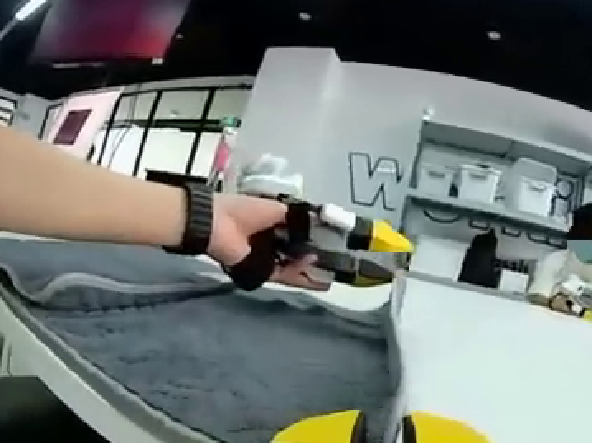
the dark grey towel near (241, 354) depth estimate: 22 cm
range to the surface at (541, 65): 222 cm
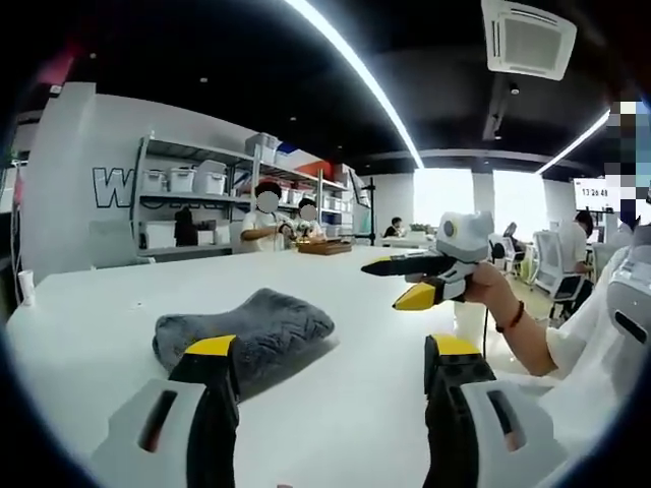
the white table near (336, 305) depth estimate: 49 cm
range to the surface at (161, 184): 167 cm
